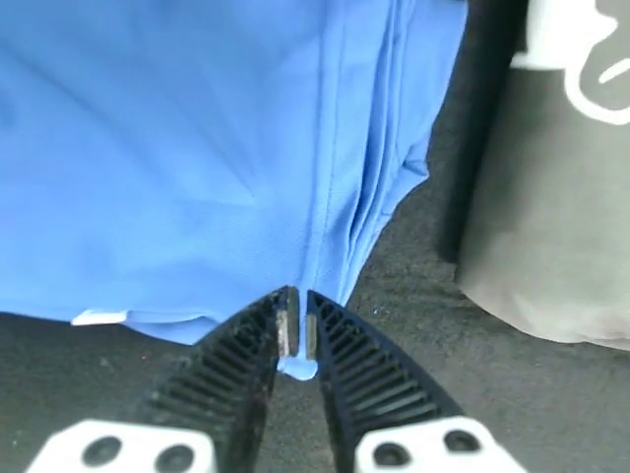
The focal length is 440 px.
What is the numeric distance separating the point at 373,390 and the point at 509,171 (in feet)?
0.324

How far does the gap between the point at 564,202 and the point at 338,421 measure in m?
0.105

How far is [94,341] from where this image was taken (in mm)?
202

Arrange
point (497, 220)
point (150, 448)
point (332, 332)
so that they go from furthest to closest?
1. point (497, 220)
2. point (332, 332)
3. point (150, 448)

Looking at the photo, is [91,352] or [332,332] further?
[91,352]

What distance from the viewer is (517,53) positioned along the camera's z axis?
0.148m

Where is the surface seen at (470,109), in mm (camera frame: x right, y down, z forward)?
(52, -47, 163)

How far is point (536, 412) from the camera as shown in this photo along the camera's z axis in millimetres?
215

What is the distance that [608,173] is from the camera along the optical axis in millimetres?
136

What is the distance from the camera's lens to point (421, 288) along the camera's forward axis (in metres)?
0.191

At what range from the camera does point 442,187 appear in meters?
0.174

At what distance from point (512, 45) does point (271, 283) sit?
0.396ft

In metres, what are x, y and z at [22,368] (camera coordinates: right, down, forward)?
(-0.143, 0.061, 0.208)

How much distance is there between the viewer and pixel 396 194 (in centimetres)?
16.4

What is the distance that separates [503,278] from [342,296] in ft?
0.197

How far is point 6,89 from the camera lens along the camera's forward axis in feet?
0.477

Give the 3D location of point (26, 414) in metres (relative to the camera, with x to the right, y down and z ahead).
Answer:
(-0.149, 0.087, 0.218)

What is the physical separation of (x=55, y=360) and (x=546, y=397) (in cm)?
23.0

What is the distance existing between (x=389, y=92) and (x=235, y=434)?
113 mm

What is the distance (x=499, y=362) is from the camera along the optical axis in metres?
0.204

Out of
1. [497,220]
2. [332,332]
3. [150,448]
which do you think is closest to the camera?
[150,448]

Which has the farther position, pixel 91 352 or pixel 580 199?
pixel 91 352
